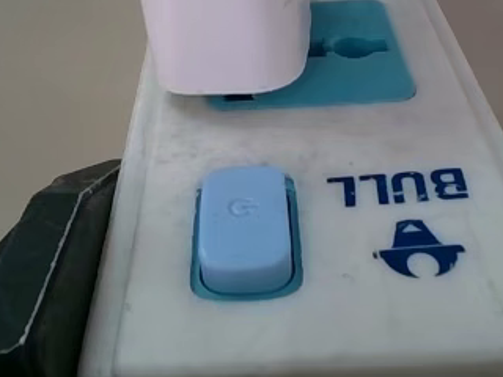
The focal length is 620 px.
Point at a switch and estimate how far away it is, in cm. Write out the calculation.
Position in the image: (242, 241)
Edges: (197, 230), (290, 230)
Apparent size = 290 − 197 = 93 px
Actual size ≈ 1.1 cm
Distance from the camera = focal length × actual size / apparent size = 620 × 1.1 / 93 = 7.3 cm
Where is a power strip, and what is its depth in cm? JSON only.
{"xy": [437, 302], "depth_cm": 6.8}
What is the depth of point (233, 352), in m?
0.06
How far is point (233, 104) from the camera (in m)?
0.09
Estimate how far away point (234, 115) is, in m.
0.09
